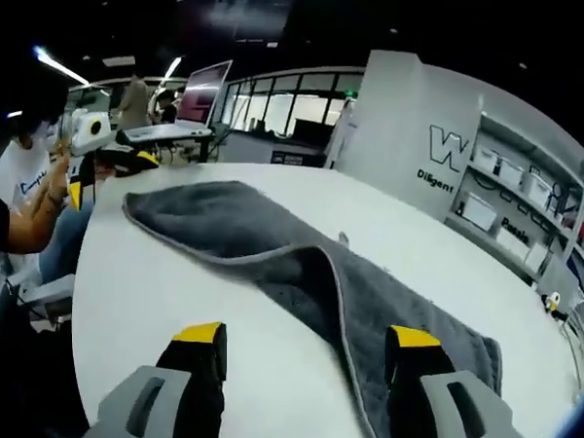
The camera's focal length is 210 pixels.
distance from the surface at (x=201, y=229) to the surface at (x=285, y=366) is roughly 21 centimetres
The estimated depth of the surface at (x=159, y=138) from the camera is 45 centimetres.
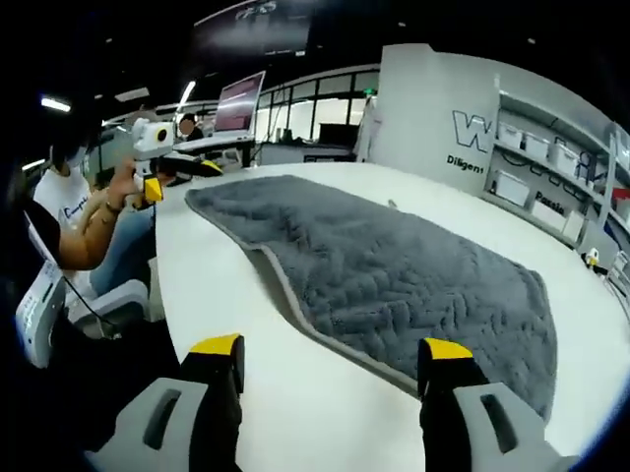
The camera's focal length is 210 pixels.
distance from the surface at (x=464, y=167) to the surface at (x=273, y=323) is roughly 281 centimetres
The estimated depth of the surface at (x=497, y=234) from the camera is 40 centimetres.
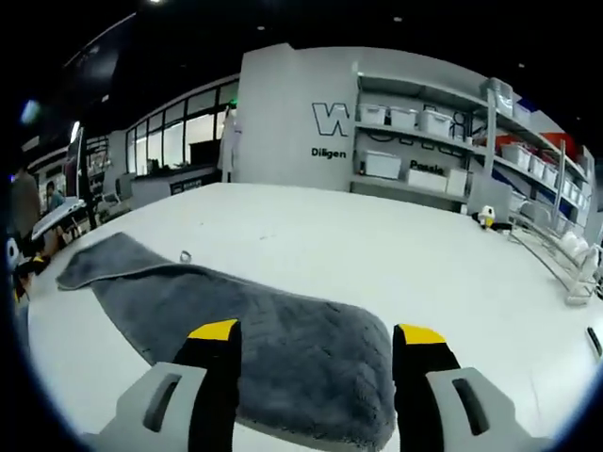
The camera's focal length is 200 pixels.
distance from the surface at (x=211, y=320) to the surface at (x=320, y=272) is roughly 19 centimetres
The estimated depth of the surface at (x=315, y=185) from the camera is 263 centimetres.
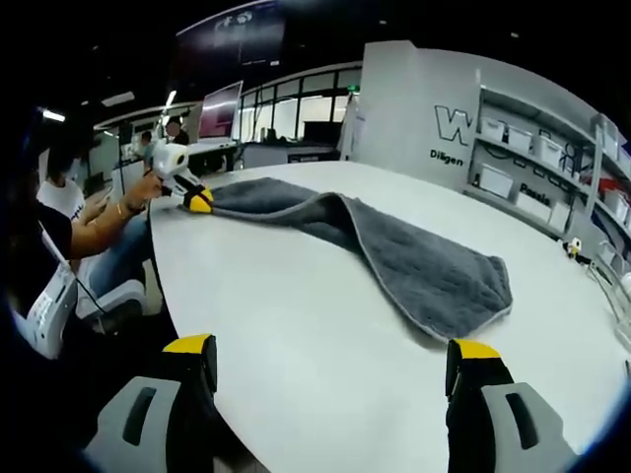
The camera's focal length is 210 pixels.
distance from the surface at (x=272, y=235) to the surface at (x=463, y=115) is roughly 282 centimetres
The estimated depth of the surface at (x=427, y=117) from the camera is 212 centimetres.
